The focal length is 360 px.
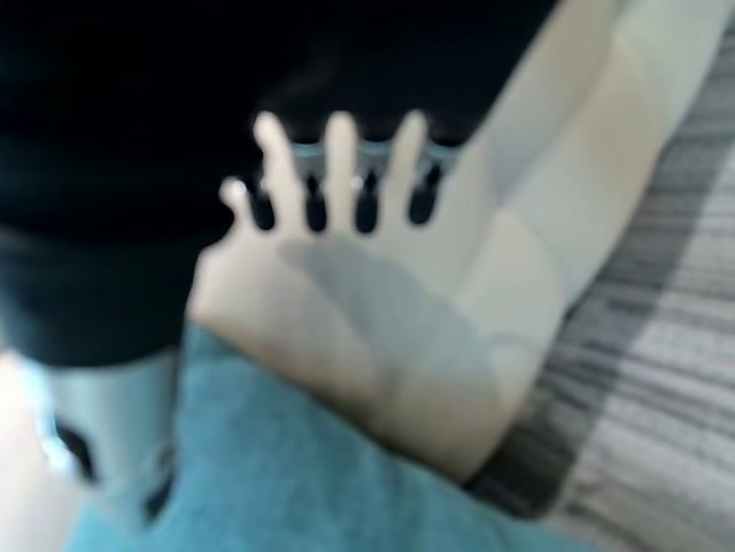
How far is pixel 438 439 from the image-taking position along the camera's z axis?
0.329m

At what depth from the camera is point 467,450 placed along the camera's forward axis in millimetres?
352

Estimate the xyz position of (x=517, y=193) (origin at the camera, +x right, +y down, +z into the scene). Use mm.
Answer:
(144, -86, 314)

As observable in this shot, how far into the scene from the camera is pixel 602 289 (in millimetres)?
460

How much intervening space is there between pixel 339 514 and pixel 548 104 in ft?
1.147

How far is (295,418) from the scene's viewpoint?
0.190m

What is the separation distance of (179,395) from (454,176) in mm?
247

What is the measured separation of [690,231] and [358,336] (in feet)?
1.424

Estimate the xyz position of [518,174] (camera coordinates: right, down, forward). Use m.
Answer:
(0.147, -0.104, 0.318)

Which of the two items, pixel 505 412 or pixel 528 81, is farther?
pixel 505 412

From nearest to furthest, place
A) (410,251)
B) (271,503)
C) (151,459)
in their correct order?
1. (151,459)
2. (271,503)
3. (410,251)

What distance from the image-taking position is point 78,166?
51 mm

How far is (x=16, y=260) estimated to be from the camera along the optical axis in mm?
57

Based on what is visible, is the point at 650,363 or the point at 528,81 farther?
the point at 650,363

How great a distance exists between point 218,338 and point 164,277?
166 mm

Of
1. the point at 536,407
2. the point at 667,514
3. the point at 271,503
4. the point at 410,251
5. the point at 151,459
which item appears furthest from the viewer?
the point at 536,407

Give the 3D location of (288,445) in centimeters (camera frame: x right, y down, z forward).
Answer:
(-2.9, 7.3, 17.4)

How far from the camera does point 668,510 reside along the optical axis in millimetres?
312

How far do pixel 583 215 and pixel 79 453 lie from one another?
414mm

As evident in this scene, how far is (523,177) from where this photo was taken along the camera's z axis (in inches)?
12.64

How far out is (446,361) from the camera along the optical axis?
31.3 cm

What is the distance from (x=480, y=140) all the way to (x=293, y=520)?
0.285 metres

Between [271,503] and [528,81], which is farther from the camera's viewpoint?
[528,81]
